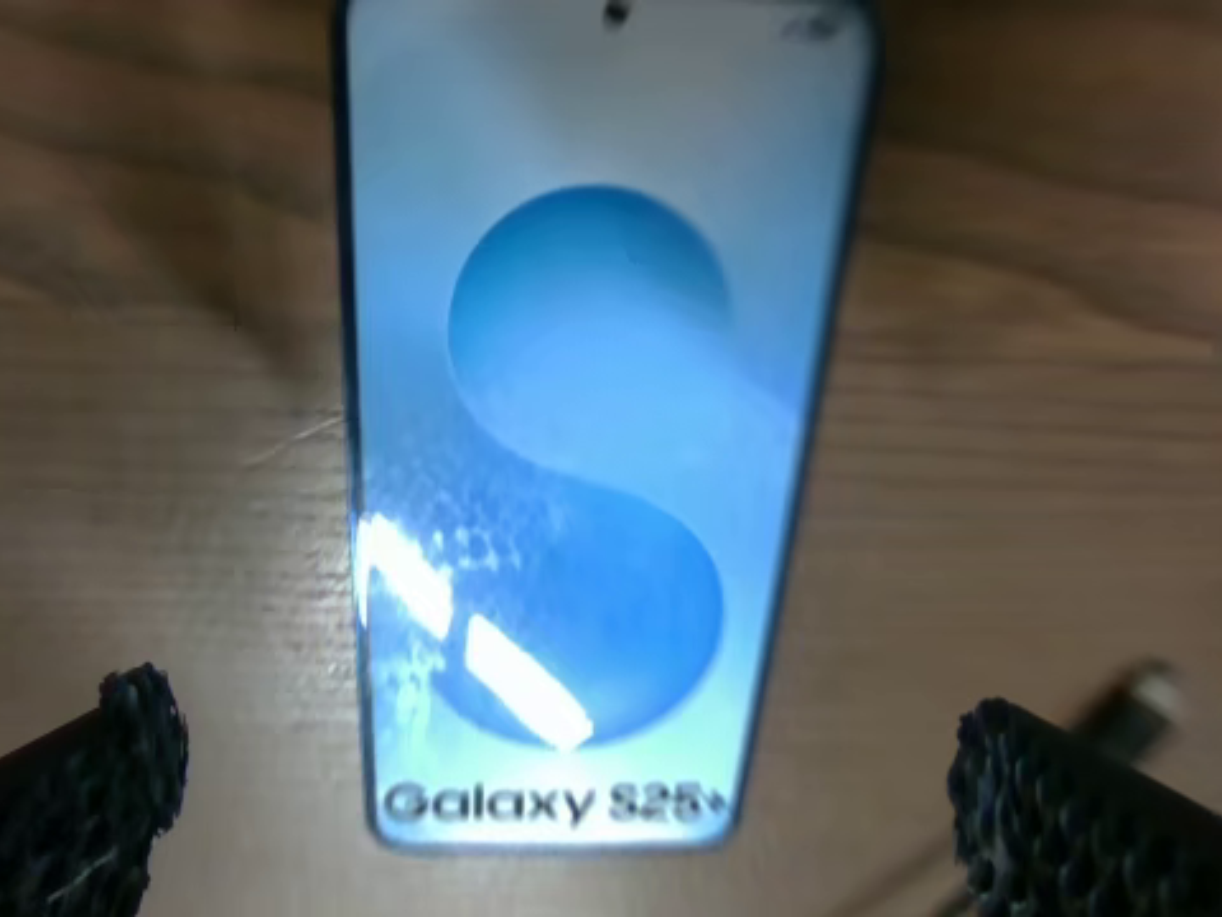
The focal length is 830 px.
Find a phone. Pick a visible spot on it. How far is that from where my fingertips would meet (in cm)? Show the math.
Where the fingertips would meet: pixel (558, 752), depth ≈ 9.5 cm
Phone: pixel (602, 149), depth ≈ 11.3 cm
Forward = object depth - fingertip depth = 11.3 - 9.5 = 1.8 cm
Right of the fingertips ≈ 0.6 cm
Down from the fingertips ≈ -7.6 cm
Total distance = √(forward² + right² + down²) = √(1.8² + 0.6² + (-7.6)²) = 7.8 cm
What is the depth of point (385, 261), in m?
0.12
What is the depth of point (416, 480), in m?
0.13
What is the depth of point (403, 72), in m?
0.11
